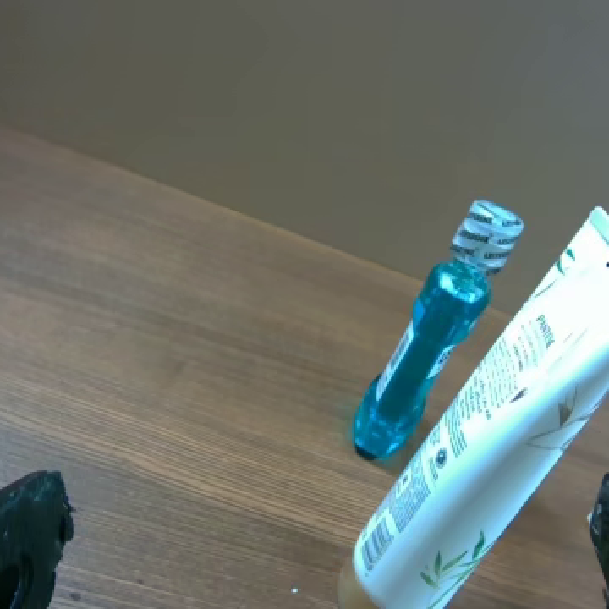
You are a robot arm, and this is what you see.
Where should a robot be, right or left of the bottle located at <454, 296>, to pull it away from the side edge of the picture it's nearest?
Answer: left
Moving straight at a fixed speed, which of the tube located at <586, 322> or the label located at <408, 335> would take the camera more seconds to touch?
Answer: the label
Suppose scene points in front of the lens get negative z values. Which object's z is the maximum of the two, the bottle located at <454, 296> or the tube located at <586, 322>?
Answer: the tube
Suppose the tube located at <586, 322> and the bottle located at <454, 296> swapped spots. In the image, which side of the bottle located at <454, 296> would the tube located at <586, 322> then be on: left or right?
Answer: left
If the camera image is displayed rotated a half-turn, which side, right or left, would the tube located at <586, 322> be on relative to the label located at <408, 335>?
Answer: left
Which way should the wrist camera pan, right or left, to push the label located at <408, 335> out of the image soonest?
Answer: left
